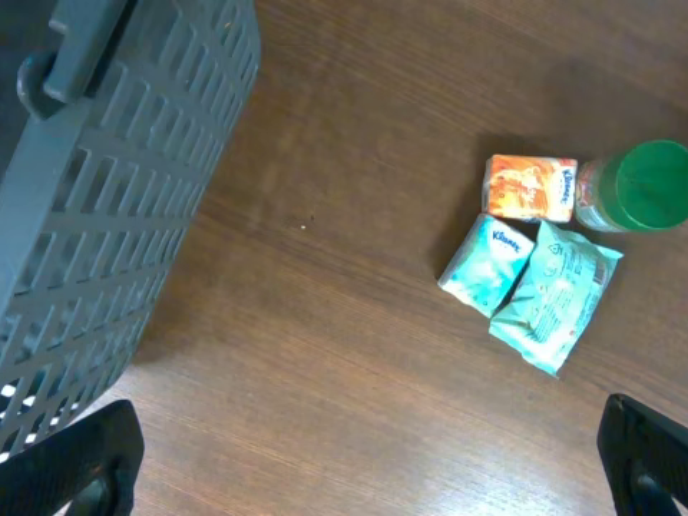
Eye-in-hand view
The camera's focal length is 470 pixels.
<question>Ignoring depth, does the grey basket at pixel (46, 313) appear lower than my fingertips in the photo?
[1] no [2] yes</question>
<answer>[1] no</answer>
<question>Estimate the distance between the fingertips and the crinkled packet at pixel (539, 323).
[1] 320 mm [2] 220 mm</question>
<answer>[1] 320 mm</answer>
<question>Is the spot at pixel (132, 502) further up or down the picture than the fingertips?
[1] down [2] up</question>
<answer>[1] down</answer>
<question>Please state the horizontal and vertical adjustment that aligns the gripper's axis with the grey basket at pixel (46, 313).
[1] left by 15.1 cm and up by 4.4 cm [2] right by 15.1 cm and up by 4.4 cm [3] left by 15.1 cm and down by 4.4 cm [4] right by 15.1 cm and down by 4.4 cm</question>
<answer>[3] left by 15.1 cm and down by 4.4 cm</answer>
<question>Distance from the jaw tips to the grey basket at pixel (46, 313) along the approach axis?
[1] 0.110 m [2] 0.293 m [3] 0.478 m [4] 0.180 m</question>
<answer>[1] 0.110 m</answer>
